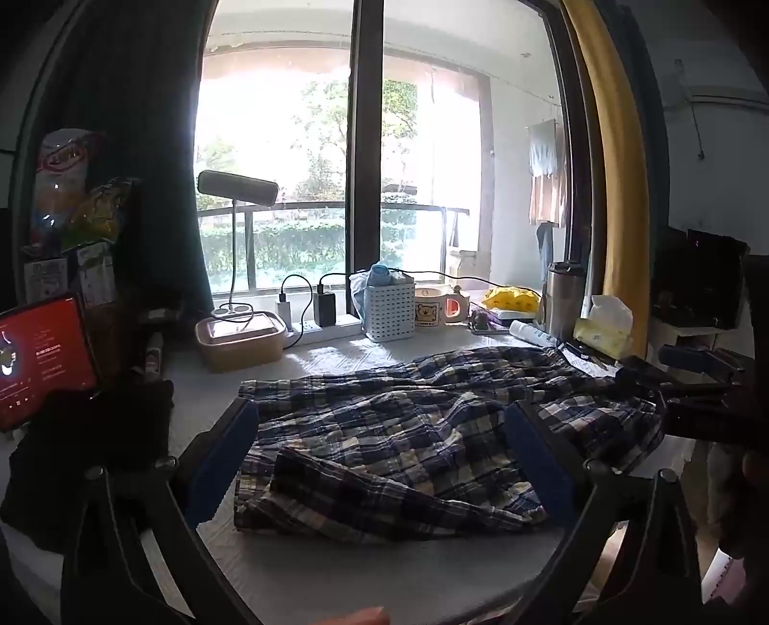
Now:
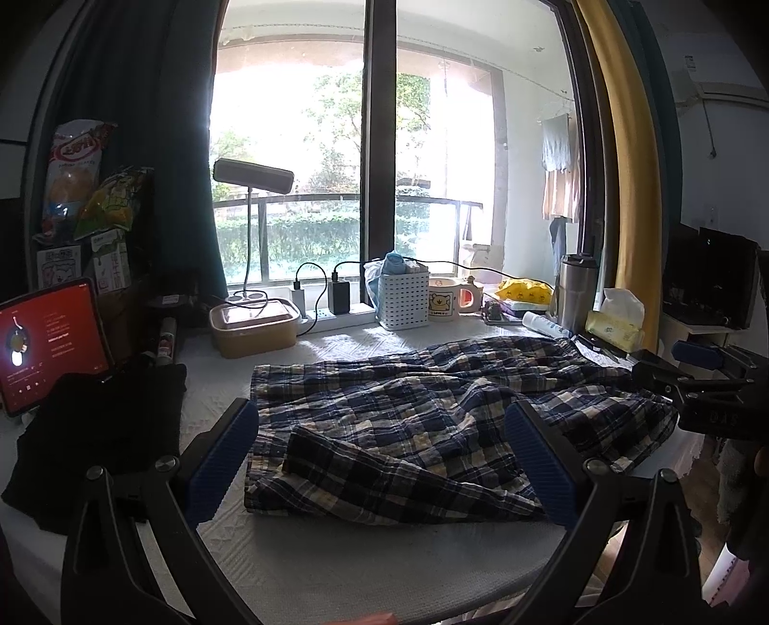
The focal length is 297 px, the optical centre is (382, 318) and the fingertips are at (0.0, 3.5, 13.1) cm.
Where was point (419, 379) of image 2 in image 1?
[406, 393]
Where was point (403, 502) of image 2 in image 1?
[391, 520]
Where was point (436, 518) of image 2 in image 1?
[424, 535]
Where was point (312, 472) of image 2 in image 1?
[300, 492]
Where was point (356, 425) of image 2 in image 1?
[343, 442]
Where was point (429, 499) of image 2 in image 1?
[417, 517]
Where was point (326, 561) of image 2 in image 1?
[316, 579]
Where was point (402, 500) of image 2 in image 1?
[390, 518]
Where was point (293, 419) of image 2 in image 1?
[281, 436]
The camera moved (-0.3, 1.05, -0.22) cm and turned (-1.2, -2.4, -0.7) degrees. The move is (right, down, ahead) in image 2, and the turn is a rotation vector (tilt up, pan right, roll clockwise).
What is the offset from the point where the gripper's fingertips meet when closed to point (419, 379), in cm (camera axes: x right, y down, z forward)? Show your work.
In image 1: (406, 393)
Lens distortion: small
With the camera's turn undone = (406, 393) rotated by (1.2, 2.4, 0.7) degrees = (418, 387)
Shift in y = 387 - 379 = 8 px, too small to triangulate
Depth ≈ 36.9 cm
Right of the camera ≈ 4.7 cm
Down from the camera ≈ 7.7 cm
From the fingertips = (right, down, depth) - fingertips = (4.7, 7.7, 36.9) - (0.0, 3.5, 13.1) = (4.7, 4.2, 23.8) cm
Is that point where the fingertips would close? no
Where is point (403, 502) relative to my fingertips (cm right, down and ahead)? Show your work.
In image 1: (391, 520)
Lens distortion: too large to triangulate
Depth ≈ 18.1 cm
Right of the camera ≈ 1.5 cm
Down from the camera ≈ 13.1 cm
From the fingertips = (right, down, depth) - fingertips = (1.5, 13.1, 18.1) - (0.0, 3.5, 13.1) = (1.5, 9.6, 5.0) cm
Is that point where the fingertips would close? no
